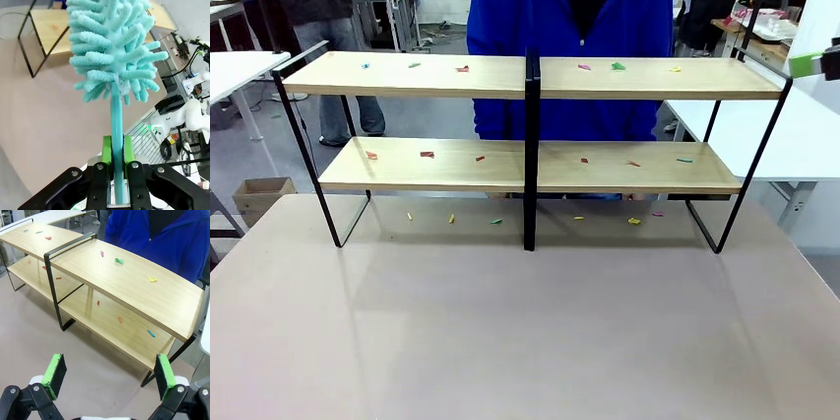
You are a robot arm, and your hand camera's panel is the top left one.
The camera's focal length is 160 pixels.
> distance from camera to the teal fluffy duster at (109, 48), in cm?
around 11.5 centimeters
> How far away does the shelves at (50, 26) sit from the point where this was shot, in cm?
around 49.0 centimeters
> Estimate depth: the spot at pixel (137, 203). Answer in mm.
around 72 millimeters
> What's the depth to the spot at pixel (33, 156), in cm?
around 49.1 centimeters
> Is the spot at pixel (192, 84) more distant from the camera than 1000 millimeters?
yes
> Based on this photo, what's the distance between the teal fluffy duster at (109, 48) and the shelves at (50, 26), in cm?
around 48.3 centimeters
